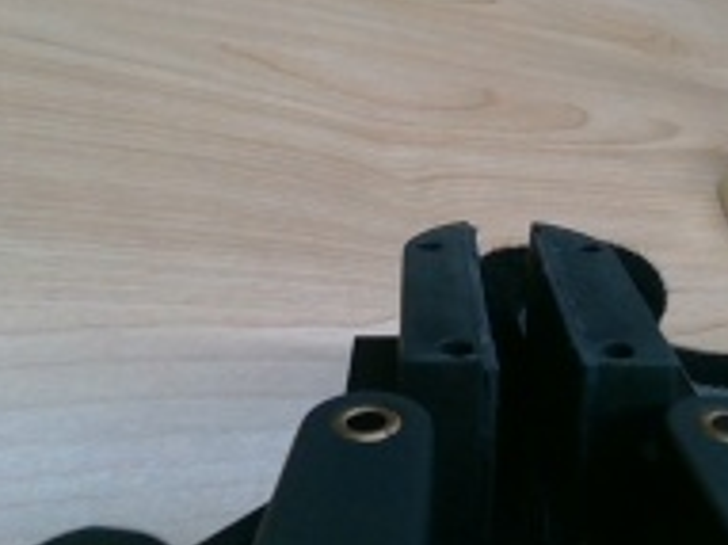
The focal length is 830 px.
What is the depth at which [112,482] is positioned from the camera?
164 millimetres

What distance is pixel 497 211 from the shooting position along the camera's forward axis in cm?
25.5

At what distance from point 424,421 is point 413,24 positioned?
0.250 metres

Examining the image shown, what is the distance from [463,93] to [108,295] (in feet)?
0.493

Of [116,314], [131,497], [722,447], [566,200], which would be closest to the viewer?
[722,447]

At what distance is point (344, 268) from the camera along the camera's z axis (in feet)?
0.715

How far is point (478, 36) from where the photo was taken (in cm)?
31.3

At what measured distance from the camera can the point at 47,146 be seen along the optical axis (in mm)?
205

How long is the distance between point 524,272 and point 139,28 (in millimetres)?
173

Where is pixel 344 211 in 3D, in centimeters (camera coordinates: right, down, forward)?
(-0.5, -1.7, 23.0)

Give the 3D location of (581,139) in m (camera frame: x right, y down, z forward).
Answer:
(0.080, -0.049, 0.298)

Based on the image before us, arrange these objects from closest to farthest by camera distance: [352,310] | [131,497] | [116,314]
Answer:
[131,497] → [116,314] → [352,310]

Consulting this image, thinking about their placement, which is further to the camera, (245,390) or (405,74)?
(405,74)

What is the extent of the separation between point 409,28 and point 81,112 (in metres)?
0.129

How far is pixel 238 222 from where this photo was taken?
21.3 cm

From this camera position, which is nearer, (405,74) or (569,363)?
(569,363)

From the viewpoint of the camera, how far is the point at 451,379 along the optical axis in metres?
0.078

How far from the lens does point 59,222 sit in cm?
19.3

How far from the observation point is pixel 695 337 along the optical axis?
0.840ft

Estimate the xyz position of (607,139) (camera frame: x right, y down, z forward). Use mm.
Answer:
(92, -50, 305)

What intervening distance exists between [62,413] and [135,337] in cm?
2.3

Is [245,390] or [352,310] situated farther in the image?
[352,310]

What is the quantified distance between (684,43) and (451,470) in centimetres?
36.2
